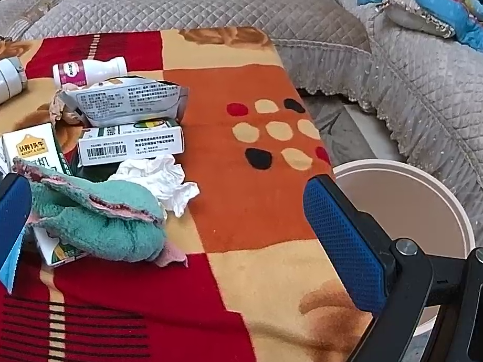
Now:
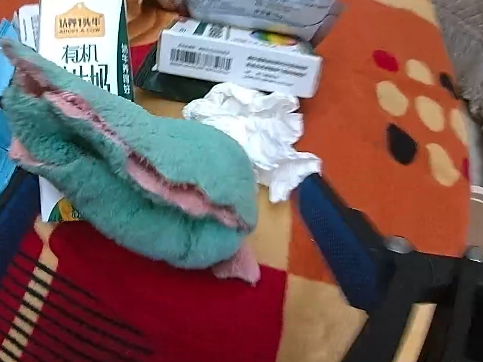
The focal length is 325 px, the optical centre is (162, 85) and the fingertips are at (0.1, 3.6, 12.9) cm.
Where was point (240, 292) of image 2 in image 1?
[181, 272]
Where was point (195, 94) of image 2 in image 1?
[109, 173]
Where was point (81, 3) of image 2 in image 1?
[28, 134]
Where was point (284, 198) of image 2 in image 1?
[184, 212]
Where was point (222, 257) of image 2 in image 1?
[156, 246]
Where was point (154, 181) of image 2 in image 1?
[103, 206]
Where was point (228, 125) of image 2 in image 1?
[135, 181]
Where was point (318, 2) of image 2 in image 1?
[170, 92]
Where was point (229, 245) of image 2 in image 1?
[154, 235]
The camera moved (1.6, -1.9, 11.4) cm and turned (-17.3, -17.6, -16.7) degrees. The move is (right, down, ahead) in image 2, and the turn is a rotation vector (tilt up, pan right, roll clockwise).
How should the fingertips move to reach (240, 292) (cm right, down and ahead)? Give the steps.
Same point in image 1: (181, 272)
Lens distortion: large, but it mostly cancels out here
With the camera's turn undone = (181, 272) rotated by (17.3, 17.6, 16.7) degrees = (239, 175)
Shift in y = 175 - 292 = -117 px
Pixels from centre = 175 - 85 = 90 px
Depth = (focal length × move down - pixels from centre × move ahead) / shift = (325 × (-1.9) - 90 × 11.4) / (-117) = (-617.5 - 1026) / (-117) = -1643.5 / (-117) = 14.0 cm
Right of the camera ≈ 4.1 cm
Down from the camera ≈ 10.7 cm
From the fingertips = (right, down, depth) - fingertips = (4.1, 10.7, 14.0) - (0.1, 3.6, 12.9) = (4.0, 7.1, 1.1) cm
Between the fingers? no
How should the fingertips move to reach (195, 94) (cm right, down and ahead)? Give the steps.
Same point in image 1: (109, 173)
Lens distortion: too large to triangulate
Depth by eye ≈ 21.9 cm
Right of the camera = (x - centre x) × depth / focal length = (195 - 162) × 21.9 / 325 = 2.2 cm
Down from the camera = (y - centre y) × depth / focal length = (94 - 85) × 21.9 / 325 = 0.6 cm
From the fingertips = (right, down, depth) - fingertips = (2.2, 0.6, 21.9) - (0.1, 3.6, 12.9) = (2.1, -3.0, 9.0) cm
Between the fingers? no
